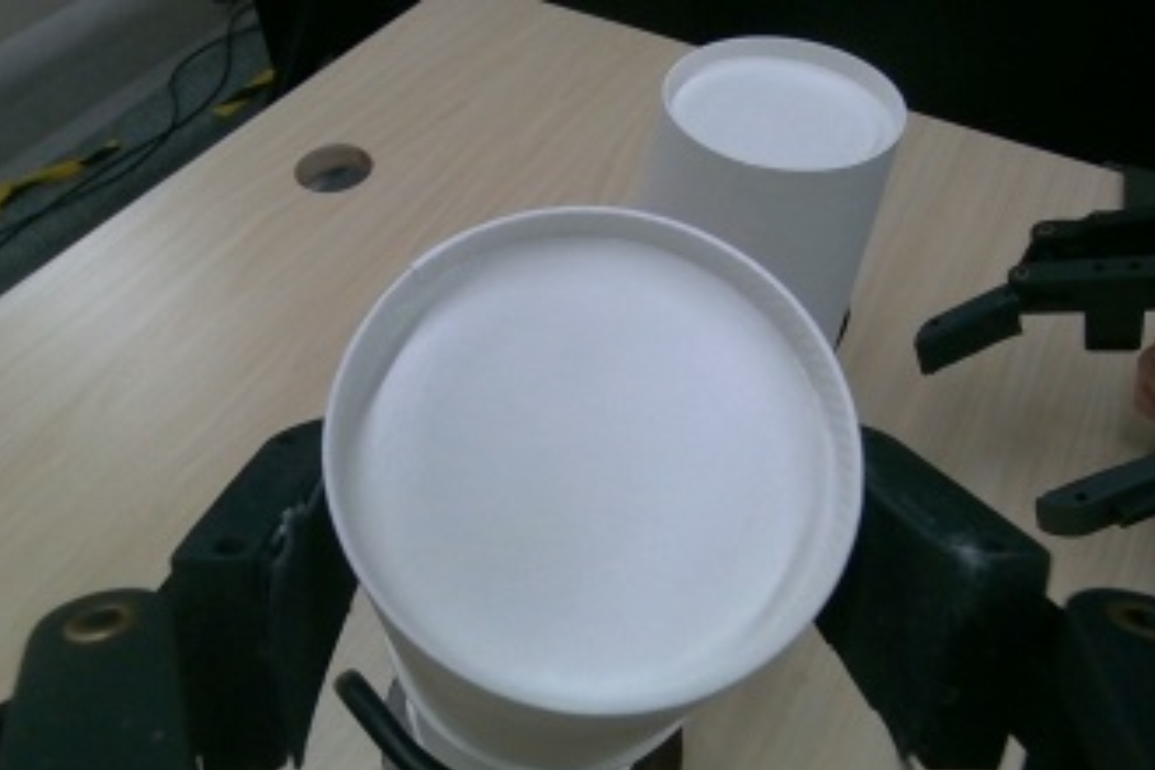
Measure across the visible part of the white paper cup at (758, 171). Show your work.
Physical span: about 5.0 cm
Endpoints: (657, 141), (875, 206)
Apparent span = sqrt((875 - 657)^2 + (206 - 141)^2) = 227 px
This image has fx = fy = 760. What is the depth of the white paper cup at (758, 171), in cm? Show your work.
Depth = focal length * physical span / apparent span = 760 * 5.0 / 227 = 16.7 cm
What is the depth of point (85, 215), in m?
1.429
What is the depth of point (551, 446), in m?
0.079
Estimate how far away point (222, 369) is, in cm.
38.3
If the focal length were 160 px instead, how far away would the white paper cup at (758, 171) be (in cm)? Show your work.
Depth = focal length * physical span / apparent span = 160 * 5.0 / 227 = 3.5 cm
